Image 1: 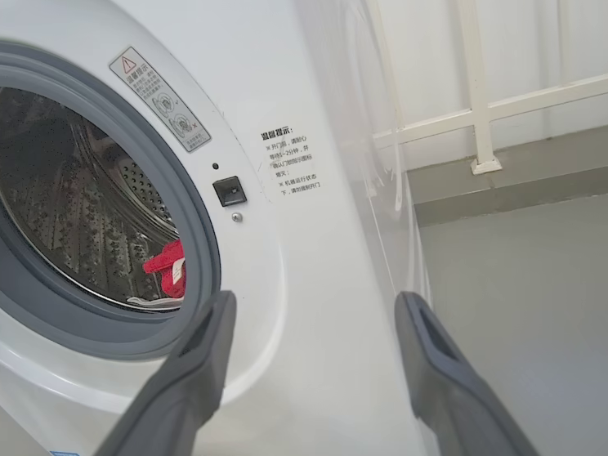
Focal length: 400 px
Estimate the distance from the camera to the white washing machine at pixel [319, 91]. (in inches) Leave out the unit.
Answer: 9.3
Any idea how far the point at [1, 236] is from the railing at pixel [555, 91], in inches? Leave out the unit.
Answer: 41.6
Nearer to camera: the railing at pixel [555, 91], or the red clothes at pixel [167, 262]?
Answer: red clothes
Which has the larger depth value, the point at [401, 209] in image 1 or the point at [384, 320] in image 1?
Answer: point at [401, 209] in image 1
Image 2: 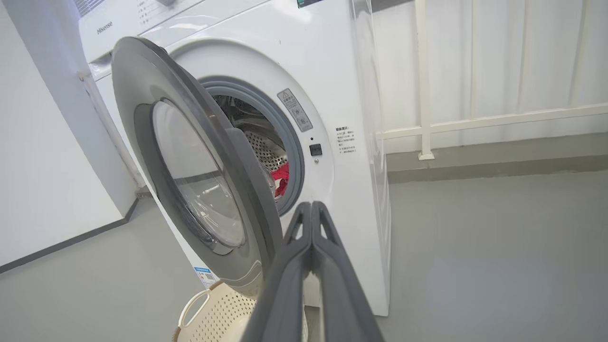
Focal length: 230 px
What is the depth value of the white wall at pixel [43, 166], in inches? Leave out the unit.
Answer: 47.9
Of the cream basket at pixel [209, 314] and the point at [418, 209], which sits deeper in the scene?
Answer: point at [418, 209]
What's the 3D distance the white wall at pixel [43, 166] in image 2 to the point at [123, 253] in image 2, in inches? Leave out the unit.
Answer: 27.9
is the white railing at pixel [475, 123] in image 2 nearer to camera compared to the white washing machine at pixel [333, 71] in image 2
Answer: No
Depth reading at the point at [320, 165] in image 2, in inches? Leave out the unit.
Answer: 16.7
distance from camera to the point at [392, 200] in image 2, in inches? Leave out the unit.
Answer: 38.7
